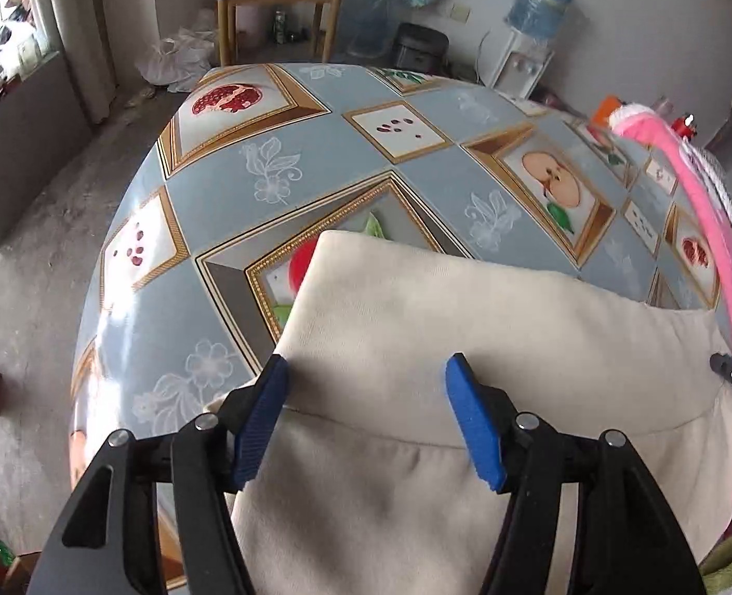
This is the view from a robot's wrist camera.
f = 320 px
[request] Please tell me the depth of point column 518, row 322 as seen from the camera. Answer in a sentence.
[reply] Point column 518, row 322 sits about 5.6 inches away.
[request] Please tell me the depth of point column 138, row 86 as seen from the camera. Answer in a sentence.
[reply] Point column 138, row 86 sits about 33.2 inches away.
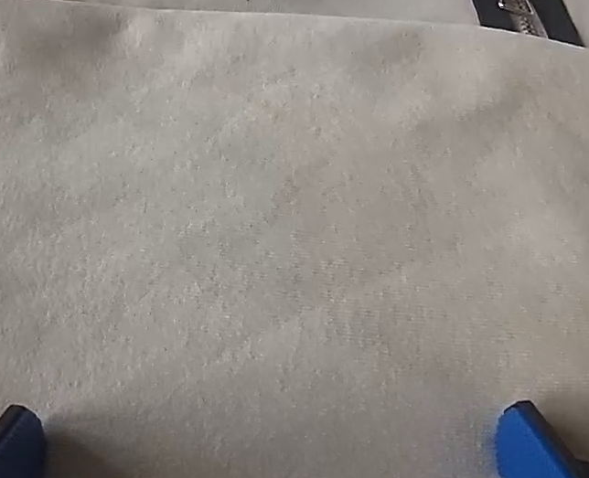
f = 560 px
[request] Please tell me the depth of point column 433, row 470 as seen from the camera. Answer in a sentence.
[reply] Point column 433, row 470 sits about 4.0 inches away.
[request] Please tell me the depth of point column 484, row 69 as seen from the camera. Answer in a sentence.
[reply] Point column 484, row 69 sits about 6.1 inches away.
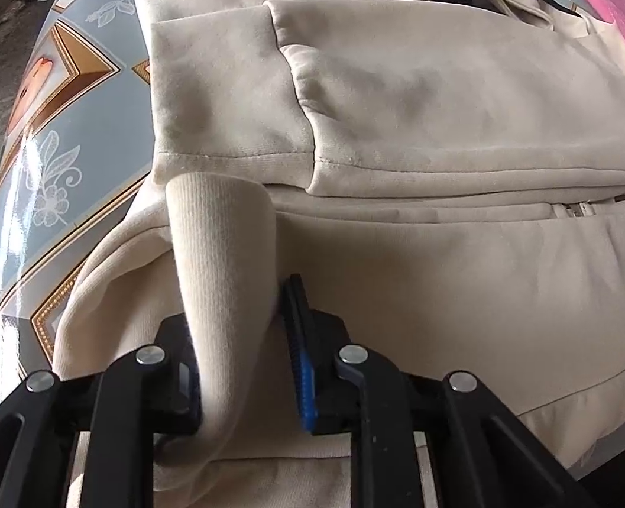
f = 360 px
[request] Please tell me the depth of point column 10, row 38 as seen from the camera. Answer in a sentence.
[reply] Point column 10, row 38 sits about 29.6 inches away.
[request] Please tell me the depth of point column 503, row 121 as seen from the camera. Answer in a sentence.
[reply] Point column 503, row 121 sits about 7.3 inches away.
